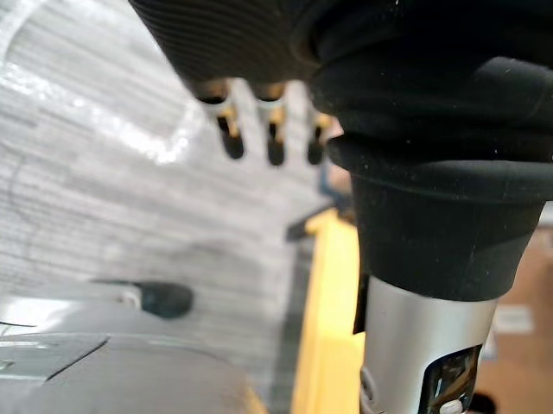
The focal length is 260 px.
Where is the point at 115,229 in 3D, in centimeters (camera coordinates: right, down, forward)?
(-32.0, 2.8, 49.0)

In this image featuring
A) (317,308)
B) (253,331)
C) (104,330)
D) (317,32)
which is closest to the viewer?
(317,32)

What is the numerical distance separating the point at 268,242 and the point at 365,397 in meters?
0.574

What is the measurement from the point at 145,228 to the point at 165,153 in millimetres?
174

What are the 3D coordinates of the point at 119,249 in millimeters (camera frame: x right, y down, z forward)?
(-308, 65, 485)

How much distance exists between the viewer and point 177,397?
0.339ft

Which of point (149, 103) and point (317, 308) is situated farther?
point (149, 103)

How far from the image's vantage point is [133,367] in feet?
0.387

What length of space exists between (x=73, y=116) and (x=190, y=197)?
0.262 m

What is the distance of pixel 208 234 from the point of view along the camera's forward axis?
0.577m

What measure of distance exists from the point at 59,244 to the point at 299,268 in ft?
1.605

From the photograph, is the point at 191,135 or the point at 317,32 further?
the point at 191,135

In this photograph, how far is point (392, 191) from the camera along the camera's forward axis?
0.182ft

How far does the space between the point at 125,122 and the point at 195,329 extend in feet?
1.477

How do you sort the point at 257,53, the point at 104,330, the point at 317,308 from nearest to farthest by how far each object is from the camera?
the point at 257,53, the point at 104,330, the point at 317,308

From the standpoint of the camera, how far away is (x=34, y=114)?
0.469 meters

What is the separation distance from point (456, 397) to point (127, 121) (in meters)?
0.659

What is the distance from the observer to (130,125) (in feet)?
1.798

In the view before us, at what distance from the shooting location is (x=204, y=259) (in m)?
0.558

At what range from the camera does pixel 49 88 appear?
491 millimetres

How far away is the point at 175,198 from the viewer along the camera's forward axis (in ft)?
1.833

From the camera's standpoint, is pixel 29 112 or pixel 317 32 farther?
pixel 29 112

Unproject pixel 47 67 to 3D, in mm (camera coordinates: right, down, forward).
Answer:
(-460, -286, 497)
